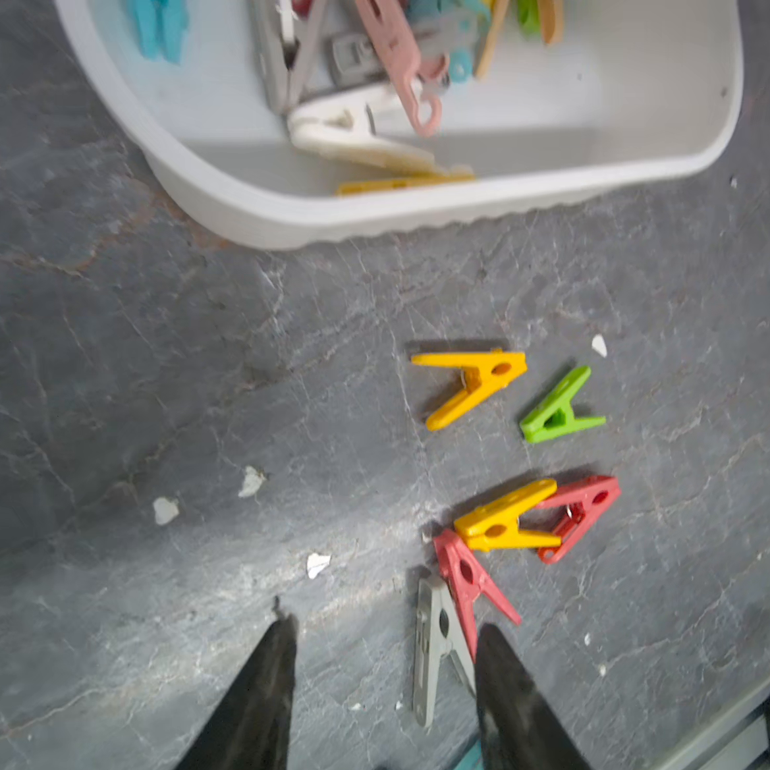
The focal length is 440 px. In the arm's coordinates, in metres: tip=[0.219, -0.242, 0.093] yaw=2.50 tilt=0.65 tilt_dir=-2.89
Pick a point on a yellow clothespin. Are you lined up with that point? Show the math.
Yellow clothespin: pixel (486, 528)
Where the gripper would land, going straight down: (287, 537)
Gap right in the picture ≈ 0.083 m
Gap up in the picture ≈ -0.003 m
Picture right, in the arm's axes = (cos(yaw), sin(yaw)) = (cos(2.50), sin(2.50)) = (-0.801, 0.598)
Picture up, in the arm's axes = (-sin(yaw), cos(yaw)) = (-0.598, -0.801)
Move = gap right × picture right + gap up × picture up = 0.083 × (-0.801, 0.598) + (-0.003) × (-0.598, -0.801) = (-0.065, 0.052) m
Target = tip + move = (0.219, -0.242) + (-0.065, 0.052) = (0.154, -0.190) m
Length of the move = √((-0.065)² + 0.052²) = 0.083 m
Lined up (within 0.02 m)? 0.083 ≥ 0.02, so no
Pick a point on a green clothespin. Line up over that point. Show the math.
Green clothespin: pixel (552, 421)
Where the gripper would land, going straight down: (287, 537)
Gap right in the picture ≈ 0.129 m
Gap up in the picture ≈ 0.040 m
Picture right, in the arm's axes = (cos(yaw), sin(yaw)) = (cos(2.50), sin(2.50)) = (-0.801, 0.598)
Picture up, in the arm's axes = (-sin(yaw), cos(yaw)) = (-0.598, -0.801)
Move = gap right × picture right + gap up × picture up = 0.129 × (-0.801, 0.598) + 0.040 × (-0.598, -0.801) = (-0.127, 0.045) m
Target = tip + move = (0.219, -0.242) + (-0.127, 0.045) = (0.092, -0.197) m
Length of the move = √((-0.127)² + 0.045²) = 0.135 m
Lined up before moving (within 0.02 m)? 0.135 ≥ 0.02, so no
